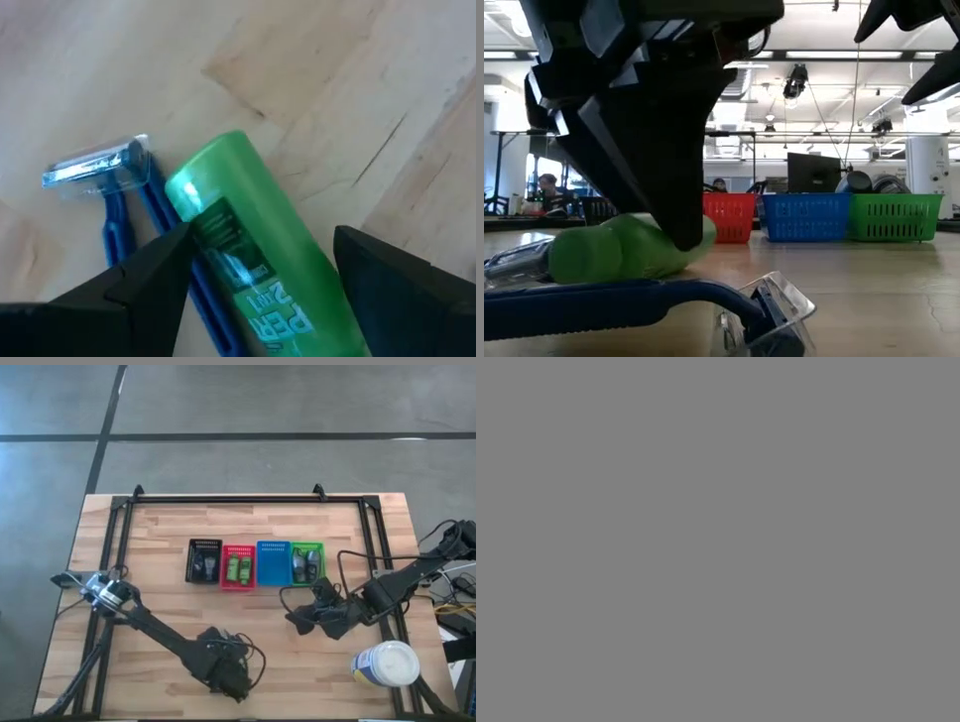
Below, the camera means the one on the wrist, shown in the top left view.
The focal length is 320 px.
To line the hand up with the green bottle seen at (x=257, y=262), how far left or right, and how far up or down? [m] left 0.003, down 0.002
